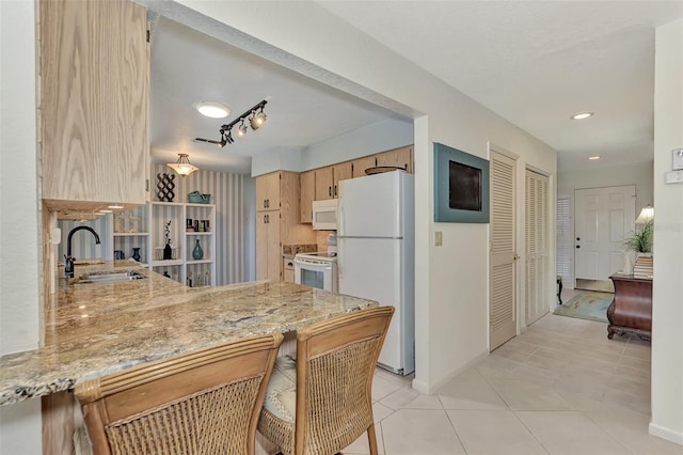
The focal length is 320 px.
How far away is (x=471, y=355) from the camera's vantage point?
2846 mm

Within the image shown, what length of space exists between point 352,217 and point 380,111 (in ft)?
3.36

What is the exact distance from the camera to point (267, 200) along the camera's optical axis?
15.0ft

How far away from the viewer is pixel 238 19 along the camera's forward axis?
136 centimetres

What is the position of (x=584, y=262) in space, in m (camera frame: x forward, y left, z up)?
(6.20, -4.68, -0.67)

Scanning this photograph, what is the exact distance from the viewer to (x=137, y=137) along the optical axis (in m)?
1.24

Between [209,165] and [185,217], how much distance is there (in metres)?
0.97

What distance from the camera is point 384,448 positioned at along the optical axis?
1.79 m

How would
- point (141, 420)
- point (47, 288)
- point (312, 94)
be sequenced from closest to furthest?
point (141, 420)
point (47, 288)
point (312, 94)

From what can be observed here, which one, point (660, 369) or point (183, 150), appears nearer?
point (660, 369)

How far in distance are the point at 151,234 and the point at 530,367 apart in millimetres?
5088

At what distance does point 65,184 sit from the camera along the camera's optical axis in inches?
42.9

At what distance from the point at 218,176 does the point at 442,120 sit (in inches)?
187

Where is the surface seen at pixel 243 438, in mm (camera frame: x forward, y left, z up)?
(922, 280, -605)

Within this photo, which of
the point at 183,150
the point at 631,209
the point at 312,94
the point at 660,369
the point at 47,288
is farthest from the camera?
the point at 631,209

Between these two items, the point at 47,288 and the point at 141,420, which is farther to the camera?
the point at 47,288

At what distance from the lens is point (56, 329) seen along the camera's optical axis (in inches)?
42.7

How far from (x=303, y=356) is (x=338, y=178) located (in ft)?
10.1

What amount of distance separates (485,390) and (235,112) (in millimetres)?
3150

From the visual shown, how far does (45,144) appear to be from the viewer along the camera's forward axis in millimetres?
1041

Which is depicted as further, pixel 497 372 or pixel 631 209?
pixel 631 209

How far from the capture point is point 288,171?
4.41 m

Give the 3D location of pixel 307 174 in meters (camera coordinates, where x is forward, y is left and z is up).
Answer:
(4.38, 0.46, 0.72)
